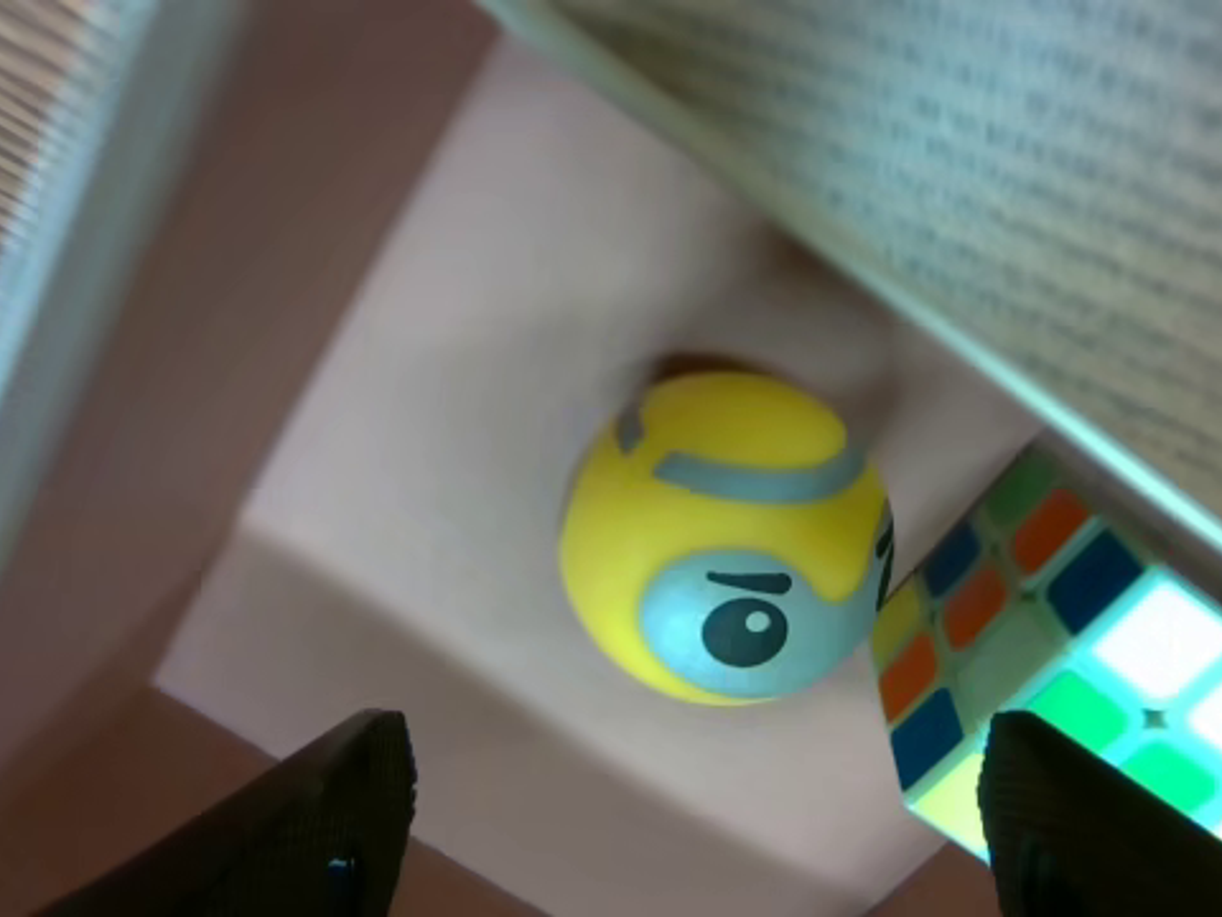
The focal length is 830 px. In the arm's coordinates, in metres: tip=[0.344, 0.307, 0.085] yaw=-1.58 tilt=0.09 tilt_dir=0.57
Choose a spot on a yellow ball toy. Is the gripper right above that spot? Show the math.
Yellow ball toy: at (726, 536)
Where the gripper would land: (693, 615)
Gap right in the picture ≈ 0.005 m
Gap up in the picture ≈ 0.012 m
Picture right, in the arm's axes = (cos(yaw), sin(yaw)) = (cos(-1.58), sin(-1.58)) = (-0.009, -1.000)
Picture up, in the arm's axes = (-sin(yaw), cos(yaw)) = (1.000, -0.009)
Move = gap right * picture right + gap up * picture up = 0.005 * (-0.009, -1.000) + 0.012 * (1.000, -0.009) = (0.012, -0.005) m
Target = tip + move = (0.344, 0.307) + (0.012, -0.005) = (0.356, 0.302) m
Distance to move = sqrt(0.012^2 + (-0.005)^2) = 0.013 m
Lined up (within 0.02 m)? 0.013 < 0.02, so yes
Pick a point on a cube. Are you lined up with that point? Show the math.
Cube: at (1042, 620)
Where the gripper would land: (693, 615)
Gap right in the picture ≈ 0.056 m
Gap up in the picture ≈ -0.005 m
Picture right, in the arm's axes = (cos(yaw), sin(yaw)) = (cos(-1.58), sin(-1.58)) = (-0.009, -1.000)
Picture up, in the arm's axes = (-sin(yaw), cos(yaw)) = (1.000, -0.009)
Move = gap right * picture right + gap up * picture up = 0.056 * (-0.009, -1.000) + (-0.005) * (1.000, -0.009) = (-0.006, -0.056) m
Target = tip + move = (0.344, 0.307) + (-0.006, -0.056) = (0.338, 0.251) m
Distance to move = sqrt((-0.006)^2 + (-0.056)^2) = 0.056 m
Lined up (within 0.02 m)? 0.056 >= 0.02, so no
